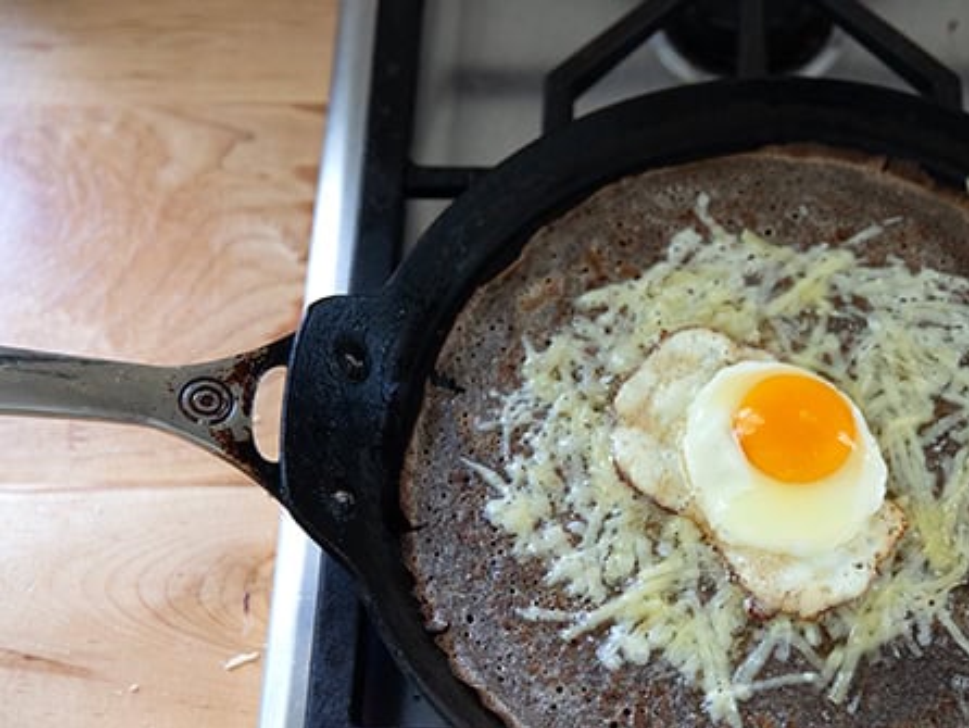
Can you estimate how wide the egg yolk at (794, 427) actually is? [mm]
About 40 mm across.

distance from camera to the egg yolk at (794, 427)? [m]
Looks like 0.722 m.

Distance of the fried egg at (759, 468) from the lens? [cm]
The camera is 72.6 cm from the fried egg at (759, 468).

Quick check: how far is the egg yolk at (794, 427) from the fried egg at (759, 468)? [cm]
It comes to 1.8 cm.

